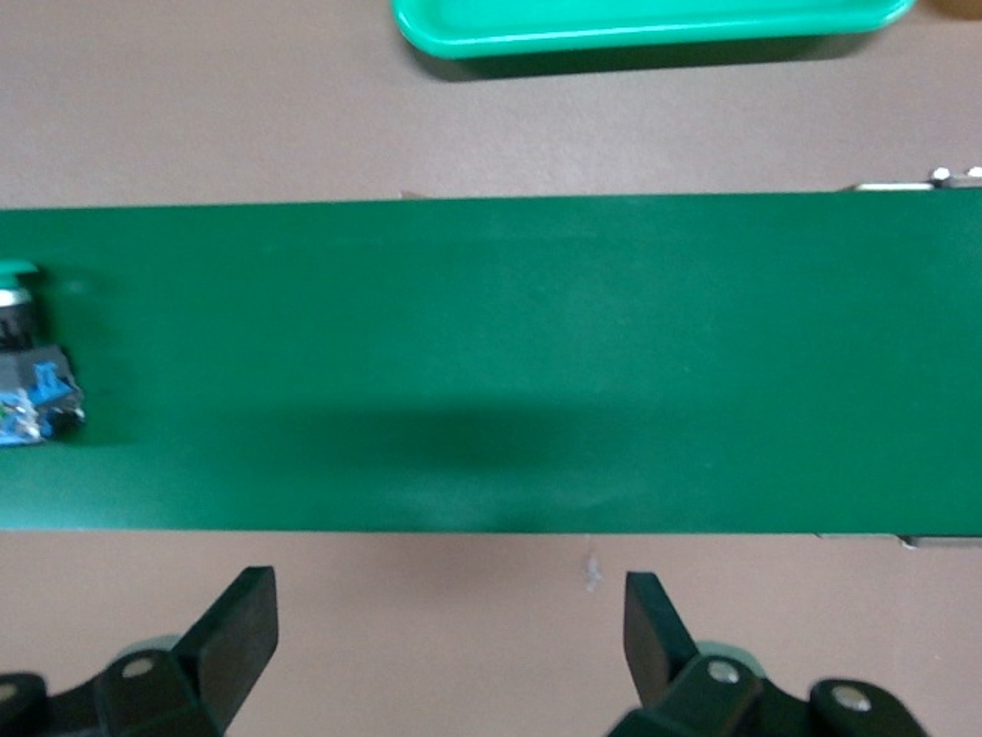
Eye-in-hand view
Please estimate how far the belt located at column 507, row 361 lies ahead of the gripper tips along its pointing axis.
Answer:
Close to 10.1 cm.
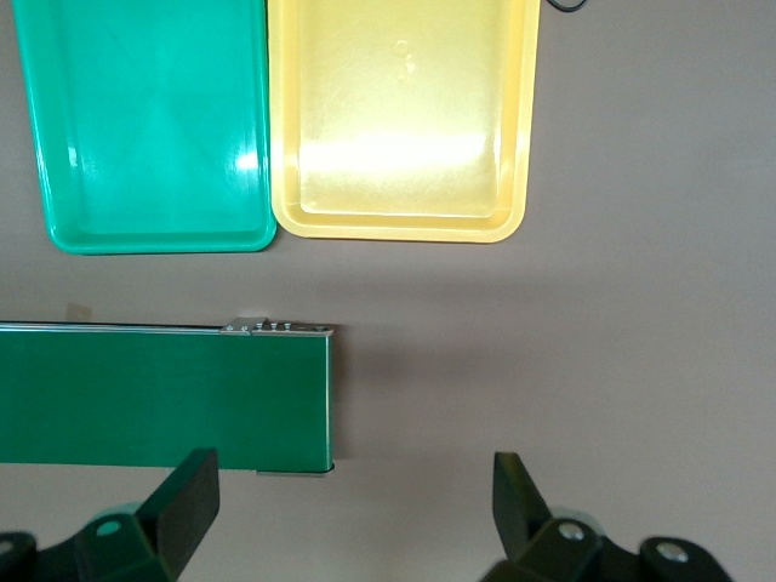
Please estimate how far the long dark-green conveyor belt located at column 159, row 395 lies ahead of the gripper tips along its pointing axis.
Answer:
Close to 31.7 cm.
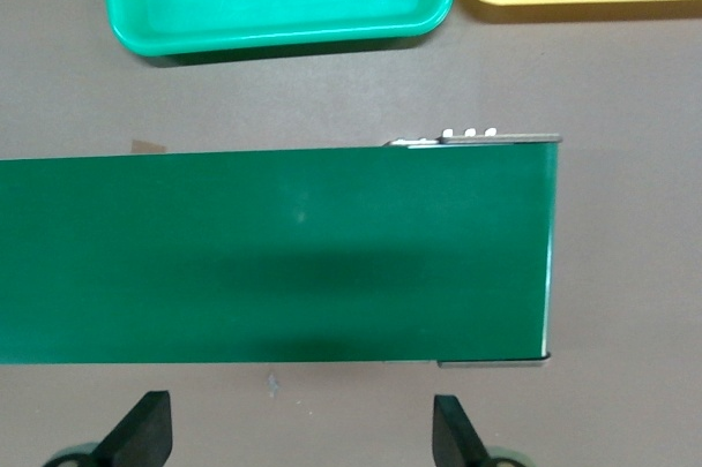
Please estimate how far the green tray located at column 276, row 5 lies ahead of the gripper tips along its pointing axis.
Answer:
Close to 20.7 cm.
